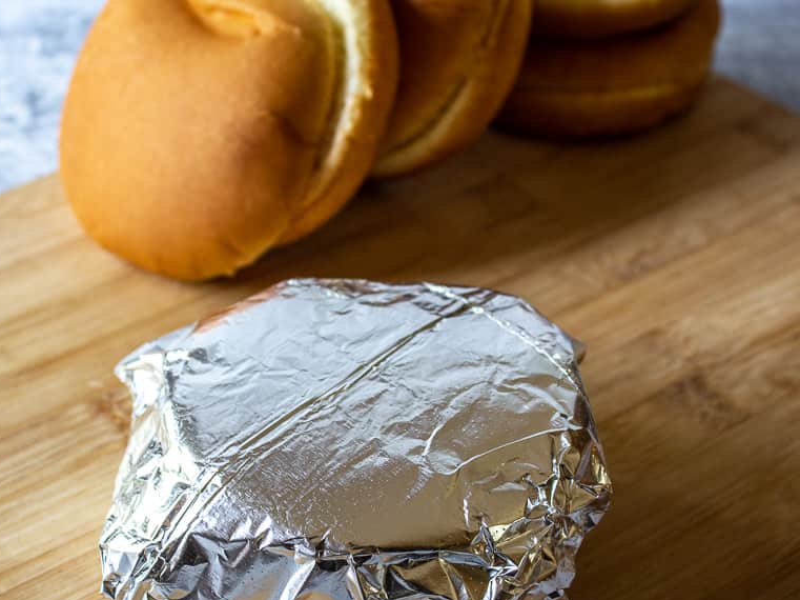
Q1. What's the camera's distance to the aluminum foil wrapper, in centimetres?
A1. 44.8

